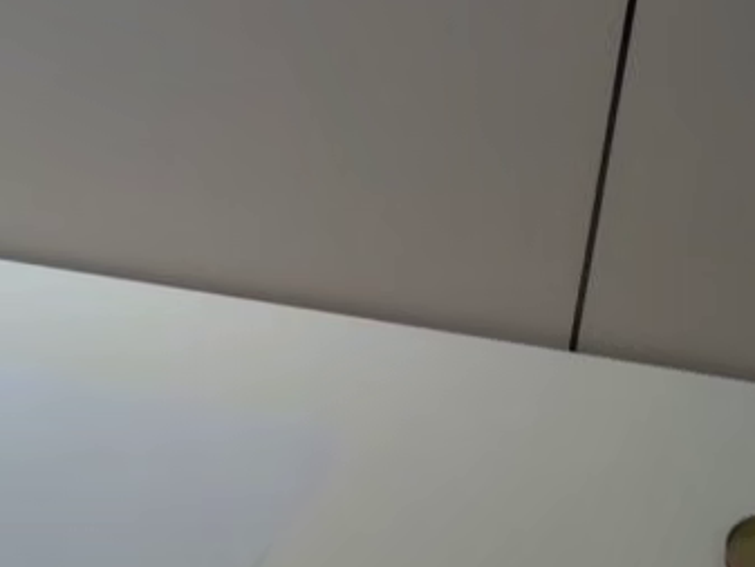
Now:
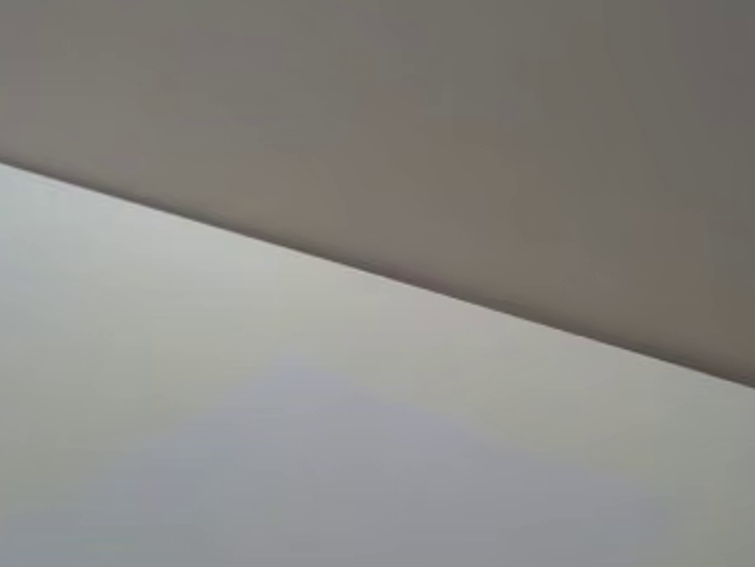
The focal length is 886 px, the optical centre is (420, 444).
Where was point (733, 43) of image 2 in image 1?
[344, 13]
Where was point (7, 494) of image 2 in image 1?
out of view
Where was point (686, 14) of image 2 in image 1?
out of view
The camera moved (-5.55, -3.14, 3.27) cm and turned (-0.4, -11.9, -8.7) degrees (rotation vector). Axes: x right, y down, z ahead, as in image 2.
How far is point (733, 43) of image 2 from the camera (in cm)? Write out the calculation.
In image 1: (344, 13)
Lens distortion: small
With the camera's turn undone = (344, 13) rotated by (0.4, 11.9, 8.7) degrees = (596, 8)
Shift in x = 596 - 733 = -137 px
Pixels from centre = 596 - 420 = 176 px
Depth = (focal length · move right - pixels from centre · move ahead) / shift = (886 · (-5.55) - 176 · 3.27) / (-137) = (-4917.3 - 575.52) / (-137) = -5492.82 / (-137) = 40.1 cm
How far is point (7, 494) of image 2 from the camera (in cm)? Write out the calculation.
In image 1: out of view, so can't triangulate
Estimated depth ≈ 35.3 cm
